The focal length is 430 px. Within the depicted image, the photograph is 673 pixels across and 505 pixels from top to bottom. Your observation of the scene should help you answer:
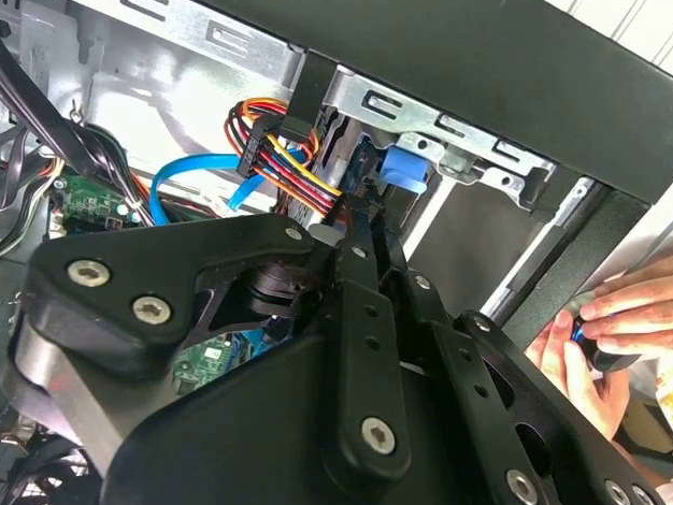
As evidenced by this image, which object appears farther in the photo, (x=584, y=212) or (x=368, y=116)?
(x=584, y=212)

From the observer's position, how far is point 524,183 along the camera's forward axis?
0.510 ft

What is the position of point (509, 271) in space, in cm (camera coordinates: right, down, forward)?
(6.9, 0.7, 17.0)

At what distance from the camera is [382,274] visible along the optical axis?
0.444 ft

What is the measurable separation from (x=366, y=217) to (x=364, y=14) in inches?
2.40

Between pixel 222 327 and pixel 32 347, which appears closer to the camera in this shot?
pixel 32 347

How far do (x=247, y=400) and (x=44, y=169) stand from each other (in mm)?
264

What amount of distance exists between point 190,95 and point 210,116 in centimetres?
1.8

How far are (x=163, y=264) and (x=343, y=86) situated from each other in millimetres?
76

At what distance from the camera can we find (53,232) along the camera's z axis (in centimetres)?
28.2

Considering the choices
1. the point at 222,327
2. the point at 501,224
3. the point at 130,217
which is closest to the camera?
the point at 222,327

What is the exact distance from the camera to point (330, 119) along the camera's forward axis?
0.668 feet

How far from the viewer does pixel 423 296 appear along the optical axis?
11.9 centimetres

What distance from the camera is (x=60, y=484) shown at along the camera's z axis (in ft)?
1.097

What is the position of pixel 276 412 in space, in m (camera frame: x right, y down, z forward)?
(-0.009, 0.025, 0.068)

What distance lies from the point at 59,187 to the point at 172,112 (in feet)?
0.303

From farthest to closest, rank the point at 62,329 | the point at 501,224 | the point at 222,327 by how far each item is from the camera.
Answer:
the point at 501,224, the point at 222,327, the point at 62,329

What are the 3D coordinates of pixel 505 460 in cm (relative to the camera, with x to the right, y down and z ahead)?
(2.8, 3.4, 6.9)

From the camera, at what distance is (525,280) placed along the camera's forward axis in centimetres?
16.8

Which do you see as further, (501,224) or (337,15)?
(501,224)

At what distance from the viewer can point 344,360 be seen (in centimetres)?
7.4

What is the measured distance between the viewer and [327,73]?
0.121 meters

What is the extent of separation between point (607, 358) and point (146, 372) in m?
0.424
